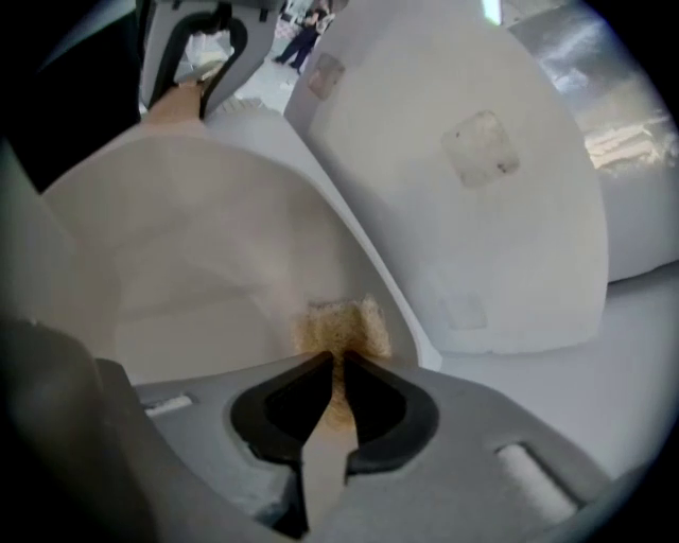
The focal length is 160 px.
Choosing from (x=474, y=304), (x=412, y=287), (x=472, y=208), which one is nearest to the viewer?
(x=472, y=208)

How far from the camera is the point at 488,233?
128 millimetres

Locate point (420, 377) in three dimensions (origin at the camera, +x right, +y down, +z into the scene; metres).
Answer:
(0.038, 0.051, 0.063)

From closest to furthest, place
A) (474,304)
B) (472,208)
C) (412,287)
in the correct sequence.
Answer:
(472,208), (474,304), (412,287)

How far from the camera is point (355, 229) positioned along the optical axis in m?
0.178

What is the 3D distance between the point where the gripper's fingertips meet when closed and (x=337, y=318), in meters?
0.020

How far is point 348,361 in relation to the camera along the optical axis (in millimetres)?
98

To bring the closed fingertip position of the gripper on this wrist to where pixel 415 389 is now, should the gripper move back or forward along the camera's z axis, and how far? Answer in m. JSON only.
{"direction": "back", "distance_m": 0.052}

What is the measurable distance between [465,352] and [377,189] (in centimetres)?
28.5

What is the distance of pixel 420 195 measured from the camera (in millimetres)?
160

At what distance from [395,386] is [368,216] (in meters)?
0.209

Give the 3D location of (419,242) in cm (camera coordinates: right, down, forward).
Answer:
(10.0, -3.6, 18.9)

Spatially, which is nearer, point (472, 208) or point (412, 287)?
point (472, 208)

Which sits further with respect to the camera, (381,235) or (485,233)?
(381,235)

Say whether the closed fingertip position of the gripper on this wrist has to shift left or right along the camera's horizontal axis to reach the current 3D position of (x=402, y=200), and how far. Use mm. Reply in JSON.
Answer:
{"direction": "right", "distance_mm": 82}

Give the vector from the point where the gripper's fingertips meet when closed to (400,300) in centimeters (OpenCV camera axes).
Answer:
(7.9, -1.7, 7.8)

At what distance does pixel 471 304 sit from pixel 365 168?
0.227m

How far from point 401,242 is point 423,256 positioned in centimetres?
3.5

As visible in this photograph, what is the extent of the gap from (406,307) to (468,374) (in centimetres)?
15.0

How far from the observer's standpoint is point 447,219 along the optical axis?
0.153 meters

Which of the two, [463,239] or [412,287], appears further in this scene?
[412,287]

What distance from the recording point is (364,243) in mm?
179

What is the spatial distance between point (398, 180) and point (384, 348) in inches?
6.99

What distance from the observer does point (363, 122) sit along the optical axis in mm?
153

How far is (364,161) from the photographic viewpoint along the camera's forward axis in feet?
0.598

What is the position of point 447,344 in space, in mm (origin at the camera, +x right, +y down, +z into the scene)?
(180, 124, 227)

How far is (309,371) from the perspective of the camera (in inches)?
2.94
